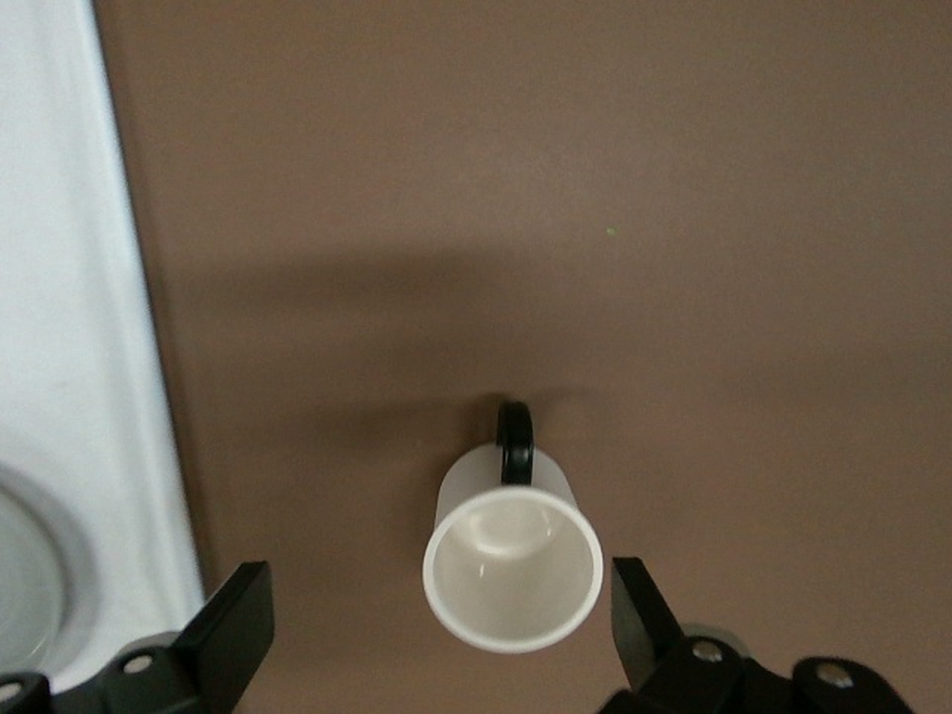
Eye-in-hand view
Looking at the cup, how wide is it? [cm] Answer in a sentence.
My estimate is 9.2 centimetres.
